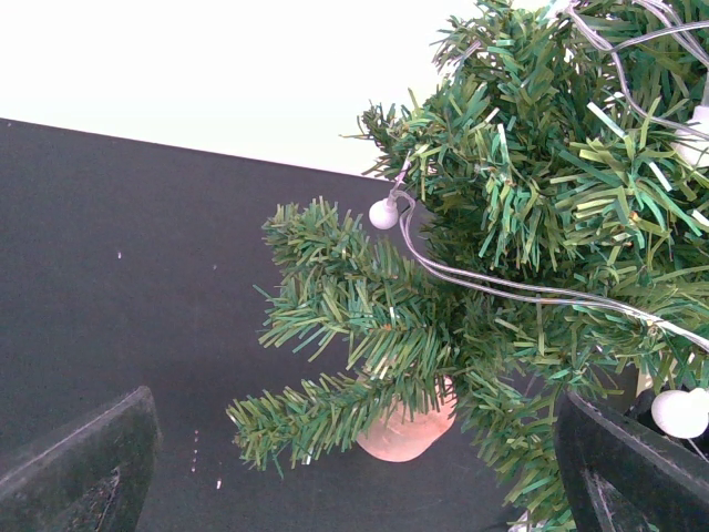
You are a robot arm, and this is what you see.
Question: Which direction and how far sideways to align the fingertips with the round white bulb at (680, 412) in millimetres?
Answer: Right by 109 mm.

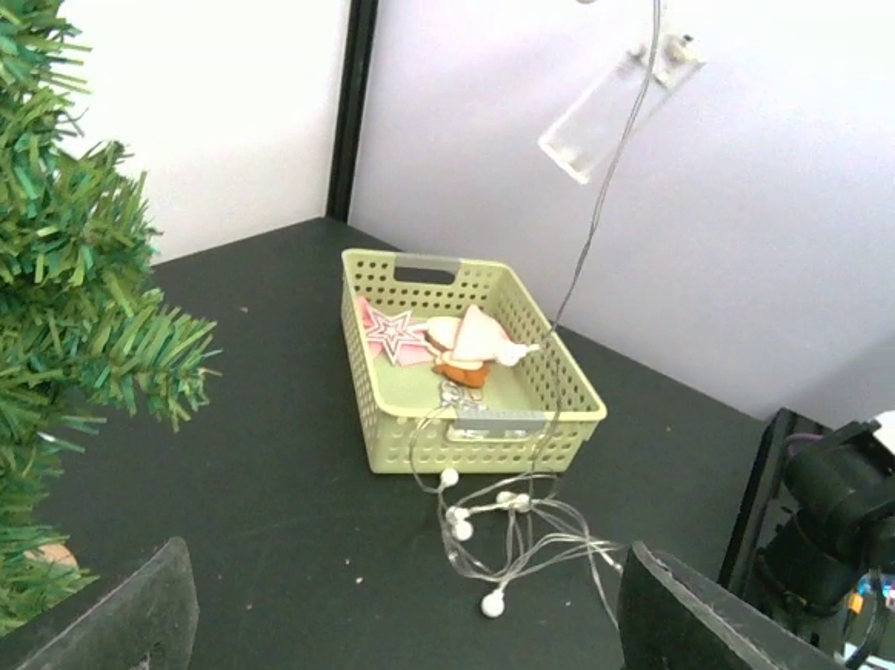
Question: Which direction and how far sideways to align the fingertips with the white bulb at (492, 603) in millimetres?
Answer: Right by 60 mm.

